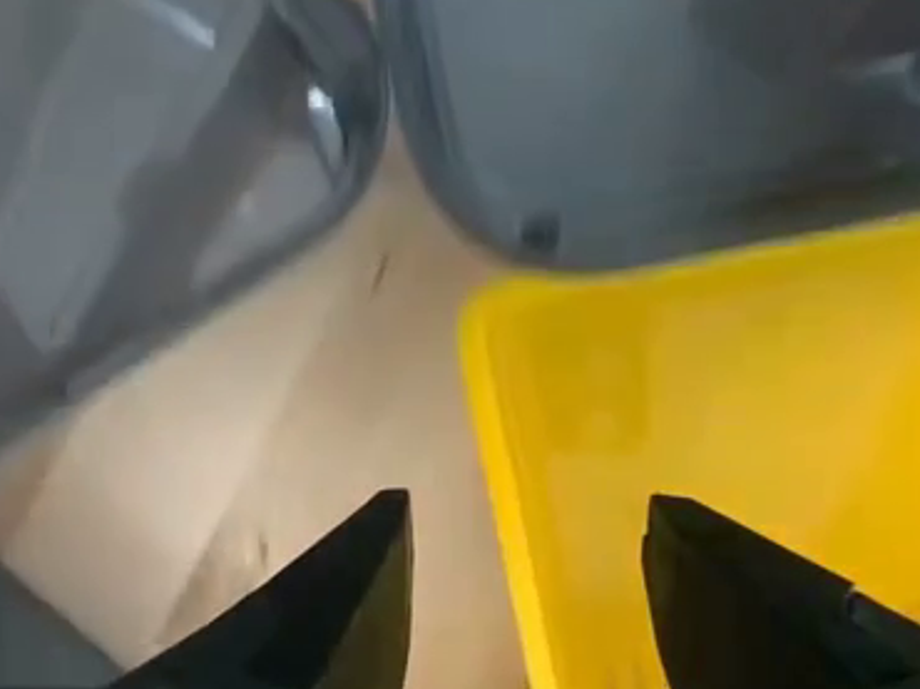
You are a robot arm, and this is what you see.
Prompt: How far does the yellow basket at column 866, row 426 sit to either side of the jaws? Answer in inches. Return JSON. Count right as positive.
Response: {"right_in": 3.7}

Prompt: camera to the yellow basket at column 866, row 426 distance pls
Answer in inches. Return JSON.
Response: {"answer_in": 8.1}

